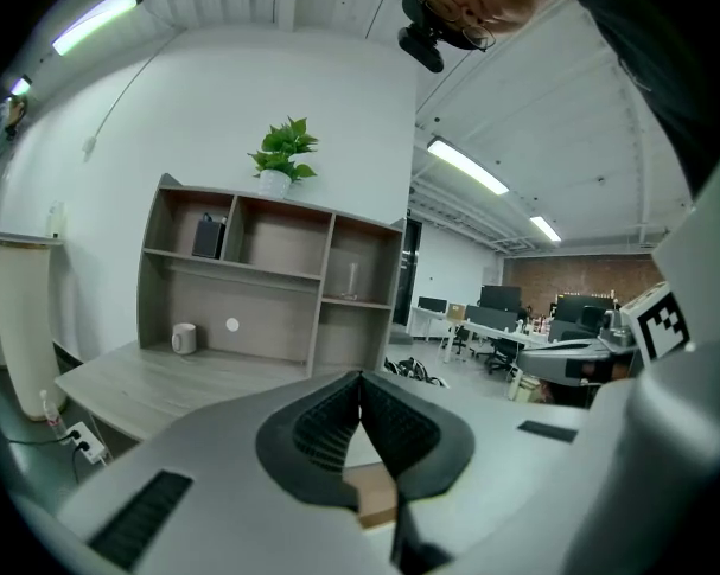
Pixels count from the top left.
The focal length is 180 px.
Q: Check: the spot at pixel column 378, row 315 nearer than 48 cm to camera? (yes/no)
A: No
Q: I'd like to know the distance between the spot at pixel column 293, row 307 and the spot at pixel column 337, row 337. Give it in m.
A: approx 0.204 m
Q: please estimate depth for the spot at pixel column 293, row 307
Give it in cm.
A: 63.3 cm.
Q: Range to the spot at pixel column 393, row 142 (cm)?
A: It's roughly 71.5 cm from the lens.
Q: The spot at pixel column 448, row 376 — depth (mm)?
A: The depth is 2173 mm.
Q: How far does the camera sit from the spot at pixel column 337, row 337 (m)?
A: Estimated at 0.686 m.
